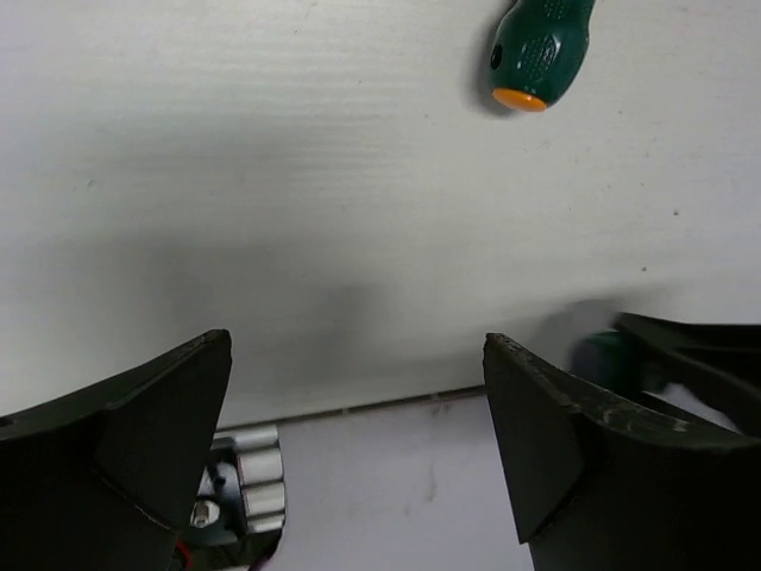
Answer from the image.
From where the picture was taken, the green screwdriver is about 166 mm away.
